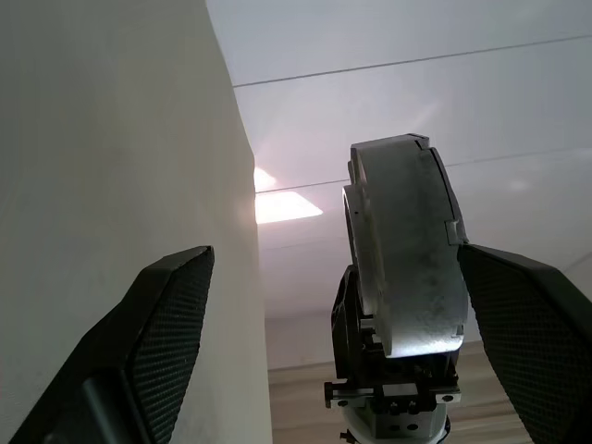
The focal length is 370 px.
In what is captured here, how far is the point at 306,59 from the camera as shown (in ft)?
2.50

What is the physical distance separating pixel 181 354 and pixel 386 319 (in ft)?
0.21

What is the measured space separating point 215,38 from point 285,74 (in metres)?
0.16

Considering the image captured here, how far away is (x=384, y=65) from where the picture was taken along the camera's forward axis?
29.48 inches

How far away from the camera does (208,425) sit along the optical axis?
31.7 centimetres

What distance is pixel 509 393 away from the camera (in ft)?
0.27

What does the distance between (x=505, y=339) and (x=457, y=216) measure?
39mm

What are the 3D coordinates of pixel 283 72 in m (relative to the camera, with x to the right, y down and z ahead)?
(-0.034, -0.326, 0.775)

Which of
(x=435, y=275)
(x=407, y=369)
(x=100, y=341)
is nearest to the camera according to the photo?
(x=100, y=341)

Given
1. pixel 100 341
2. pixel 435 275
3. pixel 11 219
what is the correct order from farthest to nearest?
pixel 11 219, pixel 435 275, pixel 100 341

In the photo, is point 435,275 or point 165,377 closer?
point 165,377

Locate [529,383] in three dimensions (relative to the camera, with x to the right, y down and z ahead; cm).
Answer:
(4.7, 3.3, 7.4)

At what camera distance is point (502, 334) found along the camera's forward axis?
83 millimetres

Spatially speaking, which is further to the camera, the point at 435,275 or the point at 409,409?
the point at 409,409

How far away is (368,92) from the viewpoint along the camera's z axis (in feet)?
2.58

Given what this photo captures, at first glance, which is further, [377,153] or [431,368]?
[431,368]

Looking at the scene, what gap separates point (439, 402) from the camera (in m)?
0.20

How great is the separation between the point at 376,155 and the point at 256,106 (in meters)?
0.75

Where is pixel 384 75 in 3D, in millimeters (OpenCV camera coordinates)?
(178, -313, 757)

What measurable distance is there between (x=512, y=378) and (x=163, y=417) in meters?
0.07

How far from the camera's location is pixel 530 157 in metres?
0.91

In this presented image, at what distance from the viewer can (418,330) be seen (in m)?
0.11

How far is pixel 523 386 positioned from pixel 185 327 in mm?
74
